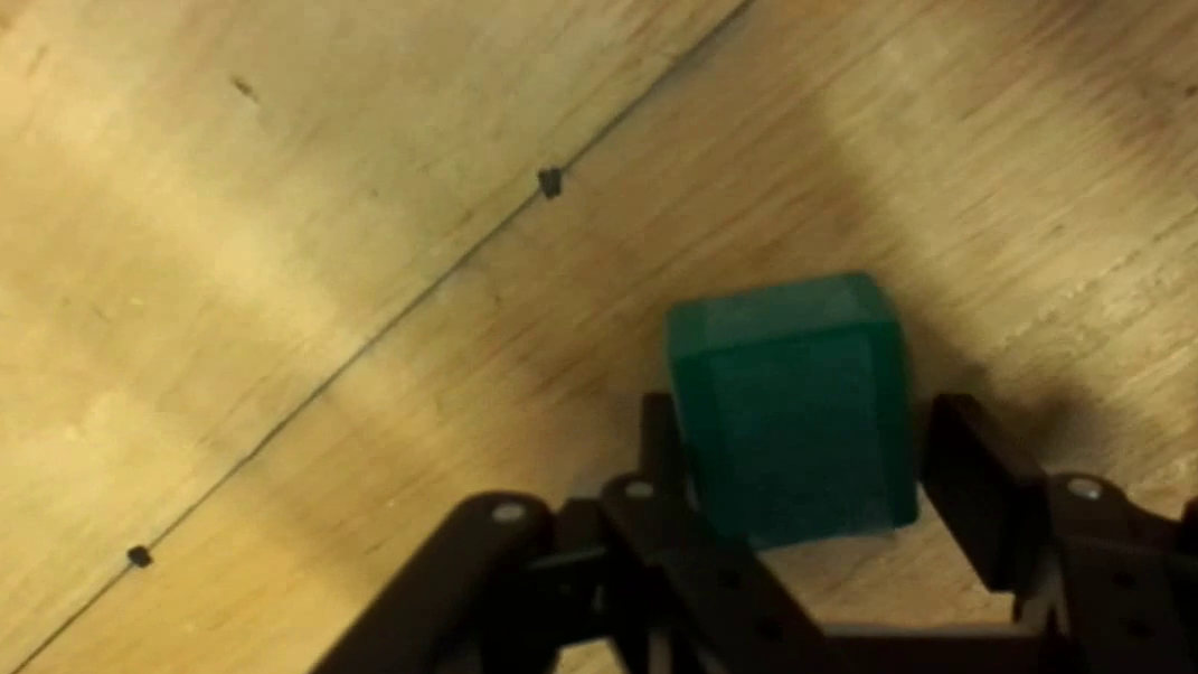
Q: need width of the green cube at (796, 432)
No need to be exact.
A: 41 mm
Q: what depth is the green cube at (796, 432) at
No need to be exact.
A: 147 mm
